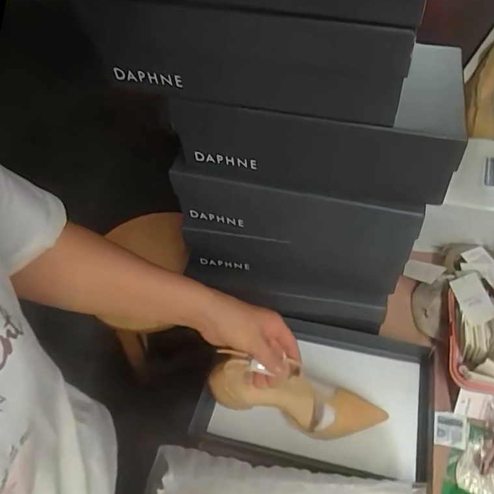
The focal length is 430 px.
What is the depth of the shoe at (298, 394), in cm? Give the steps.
Opposite edges: (212, 369), (376, 425)
Physical size across the view: about 22.2 cm
Size in the image = sqrt((376 - 212)^2 + (425 - 369)^2) = 173 px
Distance from the camera = focal length * physical size / size in the image = 430 * 22.2 / 173 = 55.2 cm
